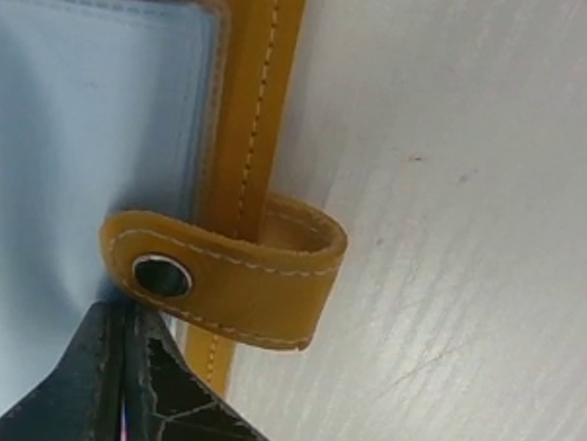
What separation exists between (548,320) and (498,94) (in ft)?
0.177

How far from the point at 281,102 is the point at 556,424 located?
106 mm

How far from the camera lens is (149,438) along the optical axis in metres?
0.084

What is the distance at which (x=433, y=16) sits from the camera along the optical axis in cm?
12.5

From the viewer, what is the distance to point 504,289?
0.532 feet

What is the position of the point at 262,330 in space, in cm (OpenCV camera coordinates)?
(-0.5, 1.7, 13.5)

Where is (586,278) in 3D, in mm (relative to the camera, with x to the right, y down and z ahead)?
(51, 10, 163)

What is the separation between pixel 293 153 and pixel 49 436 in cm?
6.7

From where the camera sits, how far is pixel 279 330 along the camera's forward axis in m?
0.136

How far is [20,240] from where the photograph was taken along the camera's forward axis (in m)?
0.133

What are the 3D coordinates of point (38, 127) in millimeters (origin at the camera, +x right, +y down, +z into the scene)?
(-38, -14, 120)

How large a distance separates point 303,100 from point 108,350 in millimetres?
48

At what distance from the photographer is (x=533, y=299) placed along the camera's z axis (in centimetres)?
16.5

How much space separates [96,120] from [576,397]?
119mm

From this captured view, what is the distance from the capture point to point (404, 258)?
15.4cm

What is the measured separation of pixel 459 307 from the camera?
0.164m

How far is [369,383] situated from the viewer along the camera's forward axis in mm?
176
